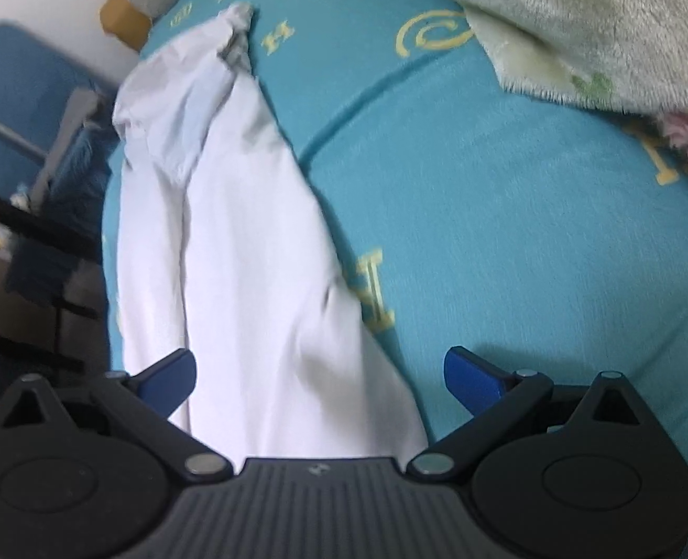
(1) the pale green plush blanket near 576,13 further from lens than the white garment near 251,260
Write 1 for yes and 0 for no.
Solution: 0
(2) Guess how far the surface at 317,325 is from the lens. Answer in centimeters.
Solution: 20.6 centimeters
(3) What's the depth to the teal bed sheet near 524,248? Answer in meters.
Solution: 0.180 meters
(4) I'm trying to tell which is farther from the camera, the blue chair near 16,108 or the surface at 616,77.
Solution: the blue chair near 16,108
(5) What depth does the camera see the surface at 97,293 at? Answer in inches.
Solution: 55.3 inches
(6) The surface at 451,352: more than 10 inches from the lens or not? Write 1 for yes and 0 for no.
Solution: 0
